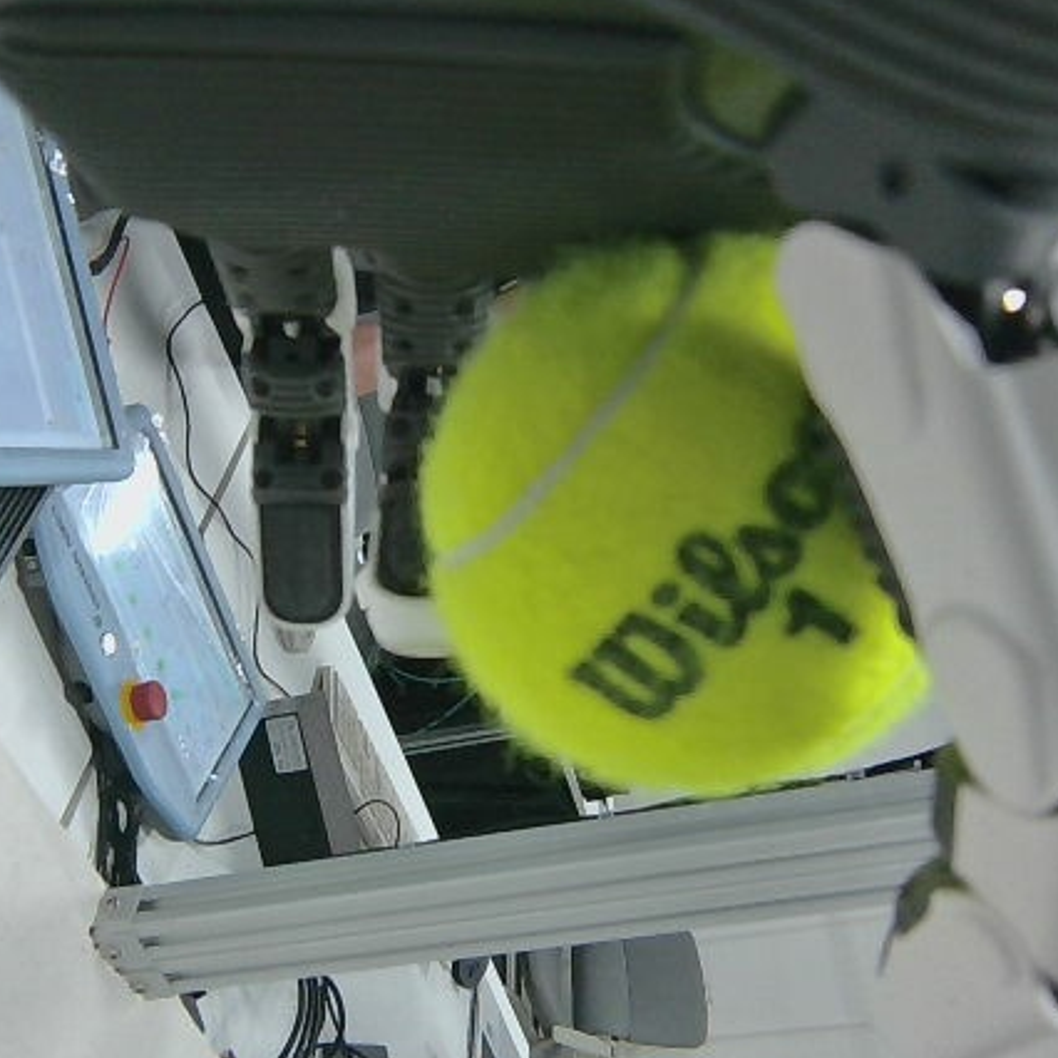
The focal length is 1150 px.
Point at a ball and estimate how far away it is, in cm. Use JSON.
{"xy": [674, 525], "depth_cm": 9.8}
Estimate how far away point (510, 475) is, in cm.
10.3
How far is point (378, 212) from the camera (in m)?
0.089
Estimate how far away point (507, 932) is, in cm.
58.5
